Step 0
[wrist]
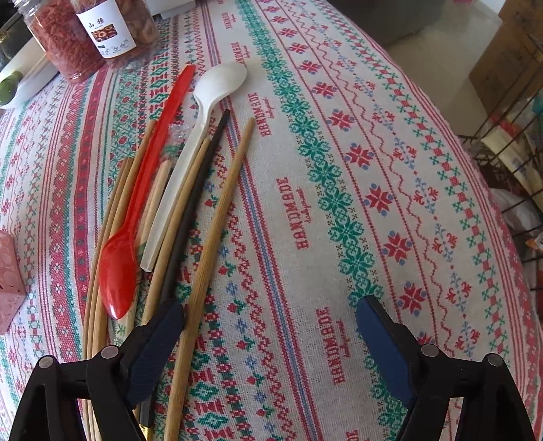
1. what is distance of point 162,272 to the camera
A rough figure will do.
12 cm
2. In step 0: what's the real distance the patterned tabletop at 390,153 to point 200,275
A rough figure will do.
13 cm
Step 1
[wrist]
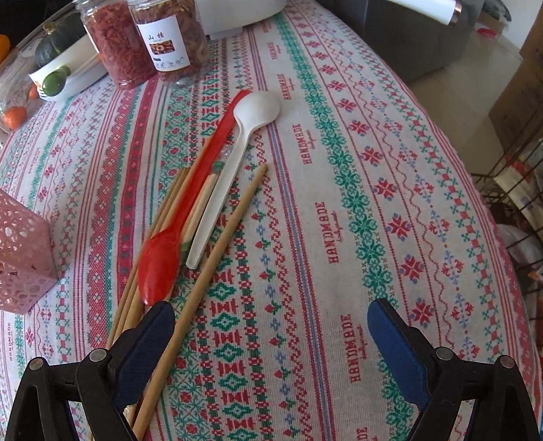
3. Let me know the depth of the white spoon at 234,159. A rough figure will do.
17 cm
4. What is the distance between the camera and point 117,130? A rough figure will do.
20 cm
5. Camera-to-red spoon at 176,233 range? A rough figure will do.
15 cm
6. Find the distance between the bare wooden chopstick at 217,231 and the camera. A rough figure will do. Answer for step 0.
13 cm
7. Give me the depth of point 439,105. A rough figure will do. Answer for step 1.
64 cm
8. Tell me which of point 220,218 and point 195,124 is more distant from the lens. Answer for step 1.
point 195,124
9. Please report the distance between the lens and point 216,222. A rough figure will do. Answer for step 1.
16 cm
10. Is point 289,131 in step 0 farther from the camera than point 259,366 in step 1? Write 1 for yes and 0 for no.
1
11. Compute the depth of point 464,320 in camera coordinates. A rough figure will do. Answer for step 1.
12 cm
